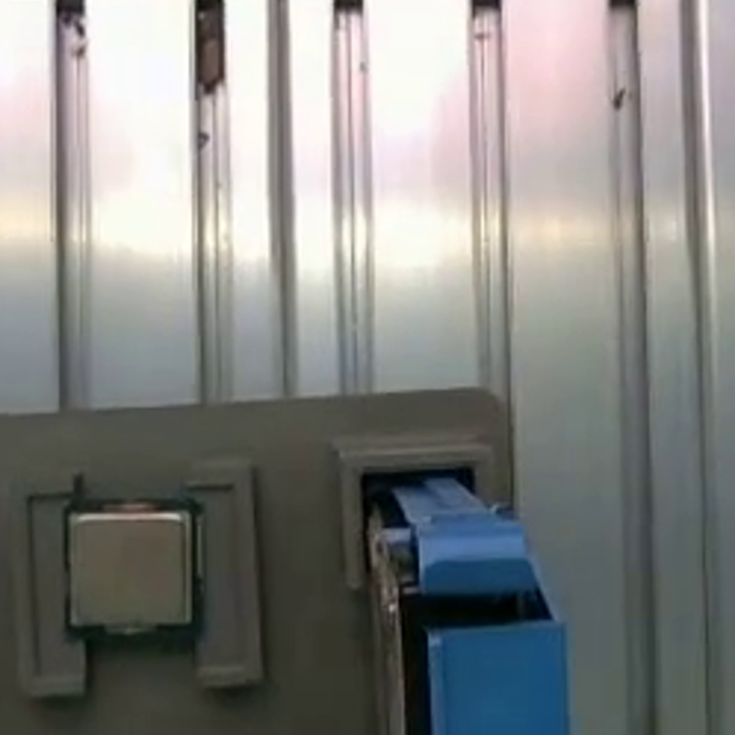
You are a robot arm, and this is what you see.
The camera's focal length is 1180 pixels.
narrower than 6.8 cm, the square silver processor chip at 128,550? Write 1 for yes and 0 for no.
1
